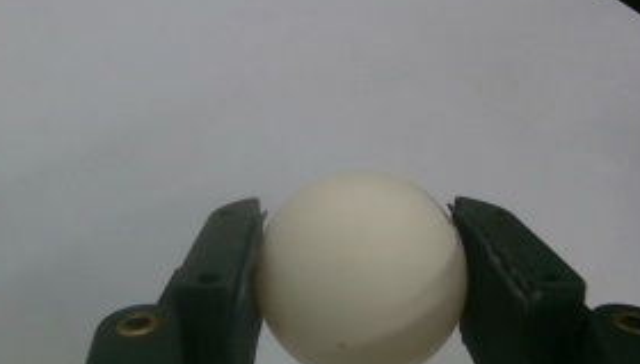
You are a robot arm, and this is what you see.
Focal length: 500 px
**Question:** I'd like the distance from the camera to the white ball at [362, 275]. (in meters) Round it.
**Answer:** Its depth is about 0.07 meters.

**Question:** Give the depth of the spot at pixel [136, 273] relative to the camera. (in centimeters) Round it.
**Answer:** Around 19 centimeters.

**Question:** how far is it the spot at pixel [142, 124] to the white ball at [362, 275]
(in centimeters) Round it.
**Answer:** About 19 centimeters apart.

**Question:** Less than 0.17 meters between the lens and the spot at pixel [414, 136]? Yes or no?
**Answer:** no

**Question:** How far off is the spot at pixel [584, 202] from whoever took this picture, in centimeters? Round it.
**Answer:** Roughly 28 centimeters.

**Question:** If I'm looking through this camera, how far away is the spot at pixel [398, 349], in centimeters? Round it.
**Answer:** It's 8 centimeters away.

